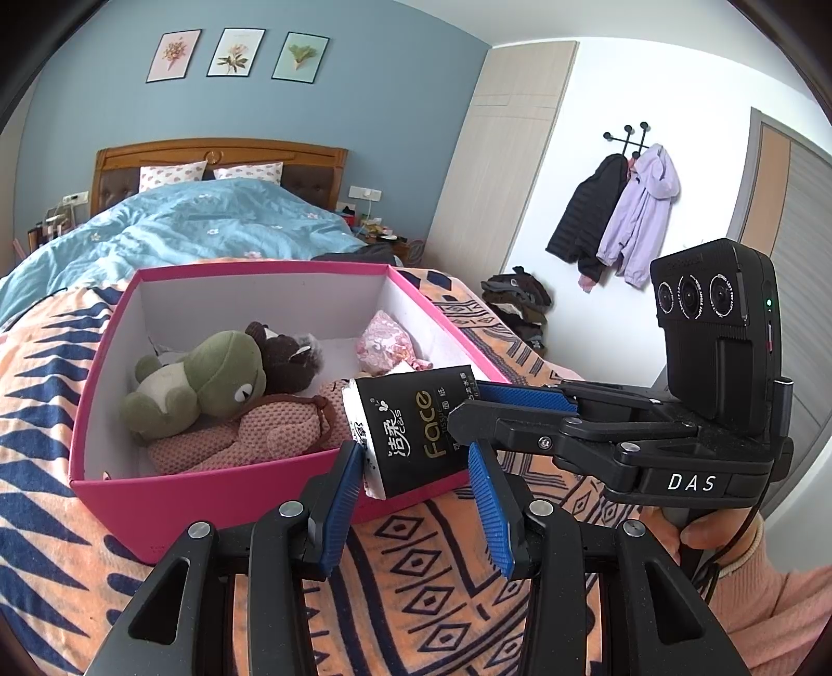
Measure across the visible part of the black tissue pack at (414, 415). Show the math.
Physical span ≈ 4.6 cm
Edge pixels: (404, 373), (432, 482)
Span in the image = √((432 − 404)² + (482 − 373)²) = 113 px
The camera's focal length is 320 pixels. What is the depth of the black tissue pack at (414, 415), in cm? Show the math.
Distance = focal length × physical span ÷ span in the image = 320 × 4.6 ÷ 113 = 13.0 cm
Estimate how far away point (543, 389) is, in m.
0.155
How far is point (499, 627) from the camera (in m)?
0.170
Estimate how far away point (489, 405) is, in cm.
12.1
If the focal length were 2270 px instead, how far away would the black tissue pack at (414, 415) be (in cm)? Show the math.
Distance = focal length × physical span ÷ span in the image = 2270 × 4.6 ÷ 113 = 92.4 cm
